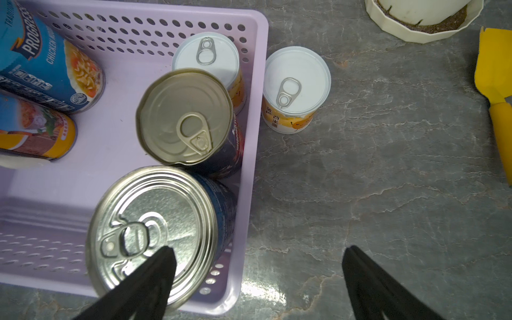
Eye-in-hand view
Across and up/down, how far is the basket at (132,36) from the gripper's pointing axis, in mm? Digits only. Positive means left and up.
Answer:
158, 113
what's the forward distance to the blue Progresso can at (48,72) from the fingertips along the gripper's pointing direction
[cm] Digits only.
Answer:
15.2
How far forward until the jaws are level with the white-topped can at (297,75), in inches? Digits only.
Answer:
5.8
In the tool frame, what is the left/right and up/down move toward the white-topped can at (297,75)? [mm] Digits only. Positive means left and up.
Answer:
-43, 74
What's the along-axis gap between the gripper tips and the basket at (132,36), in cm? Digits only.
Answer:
19.9
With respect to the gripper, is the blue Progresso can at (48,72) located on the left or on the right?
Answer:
left
